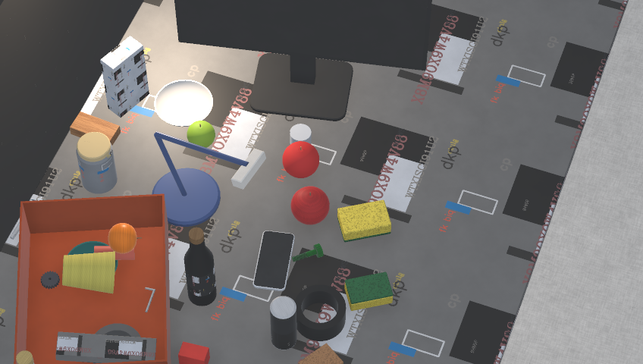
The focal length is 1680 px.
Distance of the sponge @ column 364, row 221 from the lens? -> 358 centimetres.
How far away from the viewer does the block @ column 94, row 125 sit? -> 374 centimetres.
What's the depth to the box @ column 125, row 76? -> 370 centimetres.
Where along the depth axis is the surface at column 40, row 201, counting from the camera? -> 351 centimetres.
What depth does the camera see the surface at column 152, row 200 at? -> 353 centimetres.
